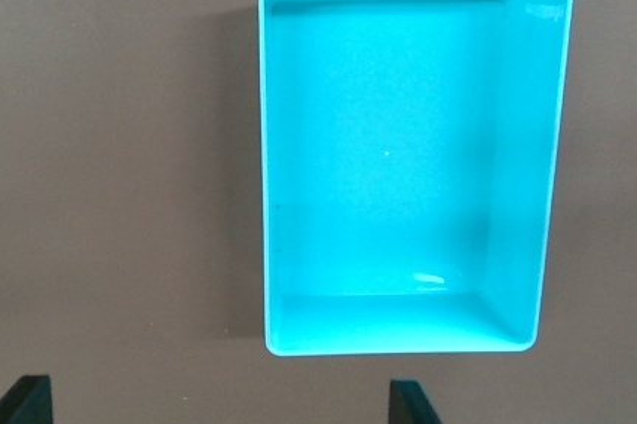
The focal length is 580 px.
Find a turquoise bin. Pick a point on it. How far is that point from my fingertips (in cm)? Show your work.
Where the fingertips would meet: at (225, 392), depth ≈ 16.4 cm
Turquoise bin: at (413, 88), depth ≈ 54.9 cm
Ahead = object depth - fingertip depth = 54.9 - 16.4 = 38.5 cm
Right of the fingertips ≈ 15.4 cm
Down from the fingertips ≈ -15.1 cm
Straight-line distance = sqrt(ahead^2 + right^2 + down^2) = sqrt(38.5^2 + 15.4^2 + (-15.1)^2) = 44.1 cm
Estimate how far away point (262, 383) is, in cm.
62.5
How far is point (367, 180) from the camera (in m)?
0.571
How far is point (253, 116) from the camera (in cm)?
55.8
